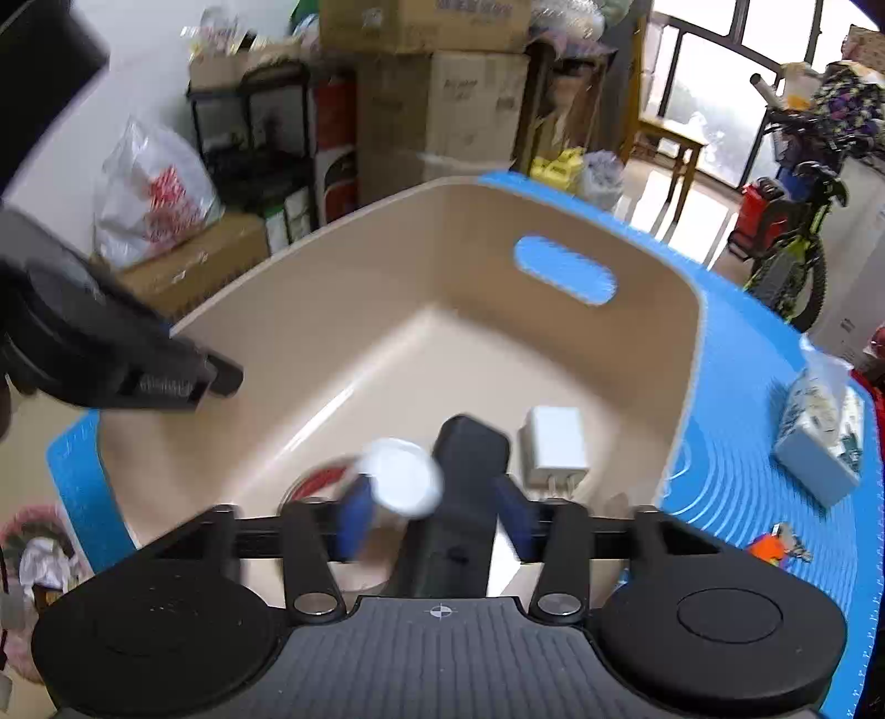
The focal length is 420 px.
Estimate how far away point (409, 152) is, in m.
0.836
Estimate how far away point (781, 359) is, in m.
0.360
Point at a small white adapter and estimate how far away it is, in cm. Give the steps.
Pixel: (554, 453)
Opposite edges: (522, 453), (585, 447)
Size in the image = sqrt((585 - 522)**2 + (453 - 447)**2) = 63 px
True size ~ 3.9 cm
Distance from the camera = focal length * true size / size in the image = 420 * 3.9 / 63 = 26.0 cm
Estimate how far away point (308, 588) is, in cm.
6.1
